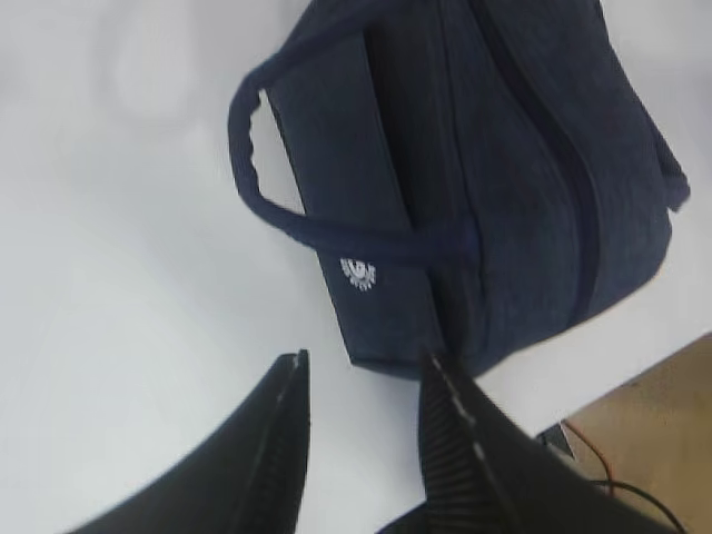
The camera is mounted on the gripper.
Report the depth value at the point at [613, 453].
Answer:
Approx. 54.4 in
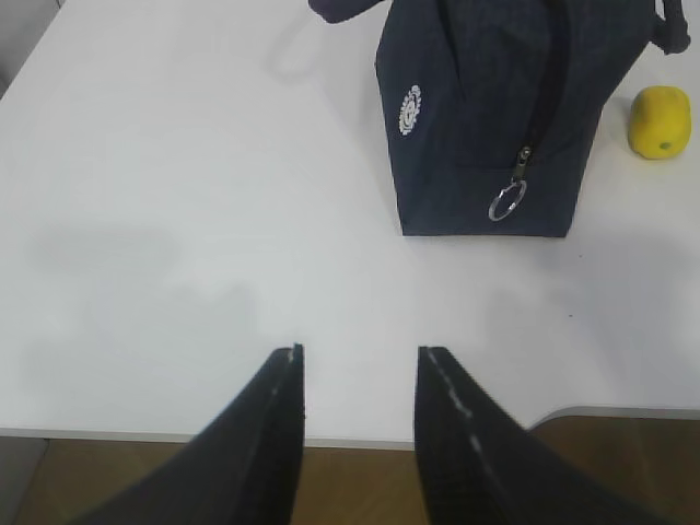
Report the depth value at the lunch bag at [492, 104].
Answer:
Approx. 13.0 in
